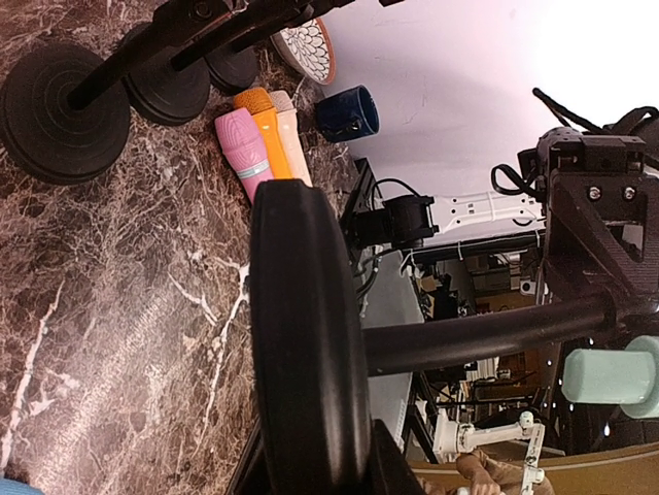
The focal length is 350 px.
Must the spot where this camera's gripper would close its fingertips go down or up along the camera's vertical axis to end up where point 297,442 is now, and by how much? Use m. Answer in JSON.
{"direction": "up", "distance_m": 0.021}

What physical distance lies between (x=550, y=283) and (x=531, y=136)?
1.935ft

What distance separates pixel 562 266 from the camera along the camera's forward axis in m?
0.174

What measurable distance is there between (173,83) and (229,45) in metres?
0.117

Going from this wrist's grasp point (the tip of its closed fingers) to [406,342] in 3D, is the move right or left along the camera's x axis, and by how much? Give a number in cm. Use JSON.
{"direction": "right", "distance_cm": 2.3}

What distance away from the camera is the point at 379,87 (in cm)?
66.1

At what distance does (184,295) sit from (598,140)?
328 millimetres

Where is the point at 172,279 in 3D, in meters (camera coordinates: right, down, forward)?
(-0.127, 0.027, 0.285)

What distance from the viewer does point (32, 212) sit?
180 millimetres

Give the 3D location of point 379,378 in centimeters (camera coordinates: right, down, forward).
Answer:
(11.6, 25.7, 66.3)

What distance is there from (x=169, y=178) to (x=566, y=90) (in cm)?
70.8

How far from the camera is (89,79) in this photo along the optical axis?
17.6cm

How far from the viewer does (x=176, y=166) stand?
0.303 m

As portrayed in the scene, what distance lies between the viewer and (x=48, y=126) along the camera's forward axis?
17.9cm

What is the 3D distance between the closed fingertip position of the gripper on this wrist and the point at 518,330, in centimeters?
7.3

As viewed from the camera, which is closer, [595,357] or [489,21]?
[595,357]

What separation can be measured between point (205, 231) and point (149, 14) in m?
0.236

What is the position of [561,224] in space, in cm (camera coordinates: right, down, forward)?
(13.9, -1.4, 17.1)

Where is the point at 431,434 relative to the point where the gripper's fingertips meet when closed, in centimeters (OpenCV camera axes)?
(33.1, 50.1, 83.3)

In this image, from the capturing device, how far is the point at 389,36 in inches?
23.09

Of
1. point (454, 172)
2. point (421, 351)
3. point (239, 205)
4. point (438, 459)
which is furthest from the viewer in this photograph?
point (438, 459)

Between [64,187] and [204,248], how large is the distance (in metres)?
0.146

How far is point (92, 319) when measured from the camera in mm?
212

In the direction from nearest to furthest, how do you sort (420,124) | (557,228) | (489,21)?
(557,228)
(489,21)
(420,124)

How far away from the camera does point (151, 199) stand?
0.902ft

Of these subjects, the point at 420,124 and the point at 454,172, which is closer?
the point at 420,124

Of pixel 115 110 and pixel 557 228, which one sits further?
pixel 115 110
